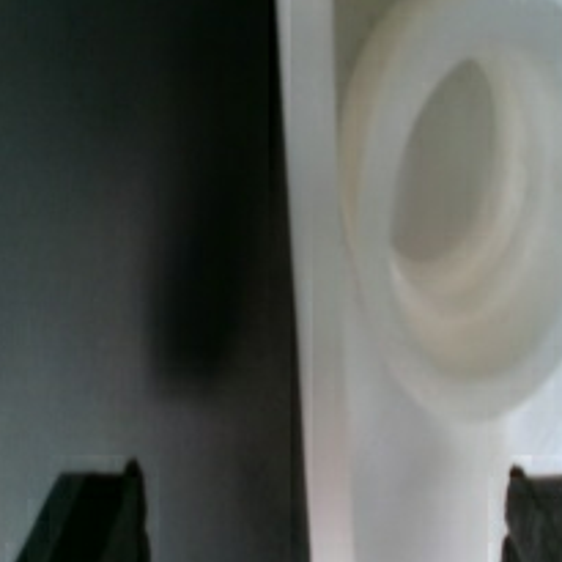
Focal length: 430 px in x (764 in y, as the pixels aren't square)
Taking depth into account, what's the distance between point column 270, row 453 and point column 453, row 130?
=> 0.055 m
Guess how far point column 453, row 130 is from the lens.
=> 0.082 m
Say the depth of point column 204, row 154.
=> 0.087 m
From the camera, how far is point column 407, row 267?
=> 0.086 m
Find the depth of point column 242, row 327.
=> 0.094 m
